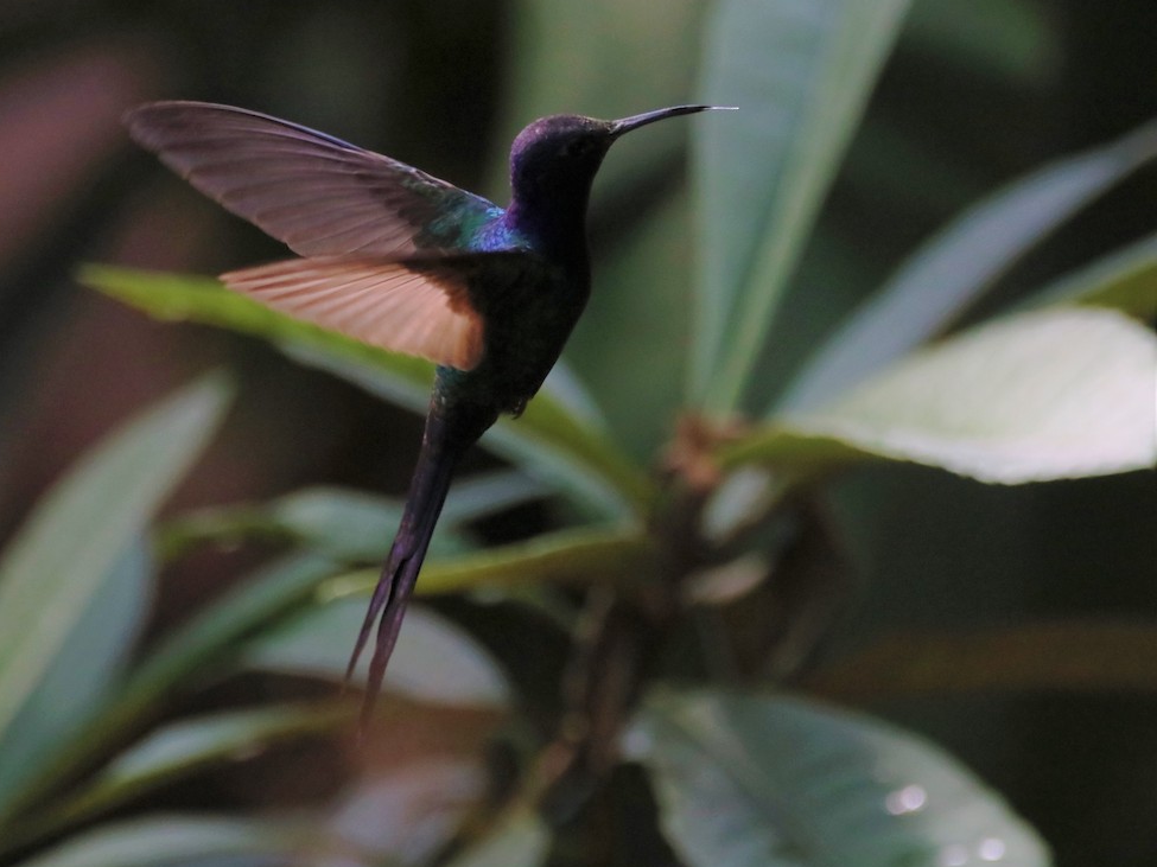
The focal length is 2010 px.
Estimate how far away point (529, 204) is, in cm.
41.5
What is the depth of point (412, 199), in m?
0.472
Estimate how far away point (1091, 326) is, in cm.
55.3
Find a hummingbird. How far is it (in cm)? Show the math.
Position in the image: (411, 275)
Edges: (261, 114), (496, 416)
Span in the image = √((496 - 261)² + (416 - 114)²) = 383 px
Physical span ≈ 7.9 cm
Depth = focal length × physical span / span in the image = 2010 × 7.9 / 383 = 41.5 cm
